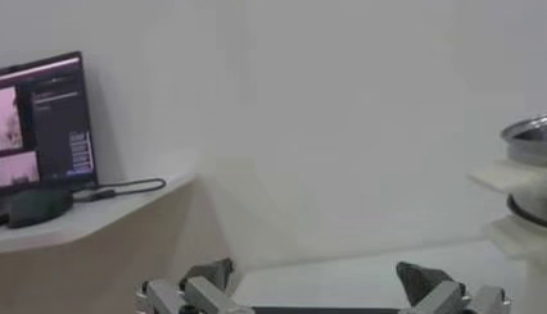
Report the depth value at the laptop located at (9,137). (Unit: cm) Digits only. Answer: 85.9
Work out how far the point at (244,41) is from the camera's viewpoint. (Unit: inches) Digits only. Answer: 29.6
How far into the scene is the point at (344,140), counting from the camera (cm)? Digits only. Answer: 73.0
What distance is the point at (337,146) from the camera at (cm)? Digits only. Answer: 73.5
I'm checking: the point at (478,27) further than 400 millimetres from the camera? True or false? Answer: true
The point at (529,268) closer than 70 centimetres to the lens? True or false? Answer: true
